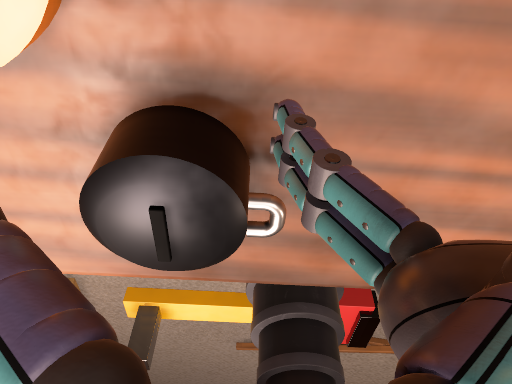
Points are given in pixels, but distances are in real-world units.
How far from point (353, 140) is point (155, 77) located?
0.410ft

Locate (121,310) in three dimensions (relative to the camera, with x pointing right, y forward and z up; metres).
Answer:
(-0.637, 1.794, -0.561)

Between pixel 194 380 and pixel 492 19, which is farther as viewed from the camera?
pixel 194 380

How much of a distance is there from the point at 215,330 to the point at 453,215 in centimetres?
179.5

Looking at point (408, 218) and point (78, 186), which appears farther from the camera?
point (78, 186)

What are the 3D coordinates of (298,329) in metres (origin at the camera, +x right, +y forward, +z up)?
(0.055, 0.491, -0.178)

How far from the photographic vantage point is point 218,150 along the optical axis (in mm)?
211

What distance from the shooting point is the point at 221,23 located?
0.193 m

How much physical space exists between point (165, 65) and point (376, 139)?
5.28 inches

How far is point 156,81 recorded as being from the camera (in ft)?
0.704

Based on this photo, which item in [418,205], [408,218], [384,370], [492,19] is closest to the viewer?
[408,218]

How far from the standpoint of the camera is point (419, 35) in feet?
0.639

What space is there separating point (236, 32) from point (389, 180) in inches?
5.58

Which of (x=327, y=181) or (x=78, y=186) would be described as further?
(x=78, y=186)

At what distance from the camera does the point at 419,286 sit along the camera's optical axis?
82mm

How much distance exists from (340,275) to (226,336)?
1.758 metres

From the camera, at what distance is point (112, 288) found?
65.81 inches

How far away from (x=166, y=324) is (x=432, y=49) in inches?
74.99

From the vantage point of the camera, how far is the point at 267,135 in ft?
0.779

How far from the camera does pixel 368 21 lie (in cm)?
19.1

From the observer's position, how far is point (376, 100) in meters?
0.220

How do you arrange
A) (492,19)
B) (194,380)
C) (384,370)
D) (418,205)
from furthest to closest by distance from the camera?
(194,380), (384,370), (418,205), (492,19)

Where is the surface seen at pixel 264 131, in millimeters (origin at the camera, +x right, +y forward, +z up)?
(5, 236, 38)
